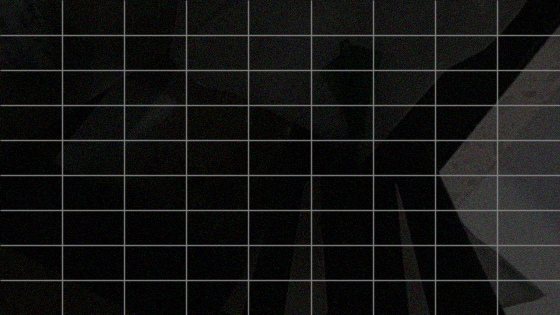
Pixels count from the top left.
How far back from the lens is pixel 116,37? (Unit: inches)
5.8 in.
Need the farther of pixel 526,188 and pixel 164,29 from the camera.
Pixel 526,188.
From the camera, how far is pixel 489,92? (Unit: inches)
6.4 in.
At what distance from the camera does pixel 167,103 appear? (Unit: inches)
6.9 in.
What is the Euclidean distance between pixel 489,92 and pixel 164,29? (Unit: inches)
3.1 in.
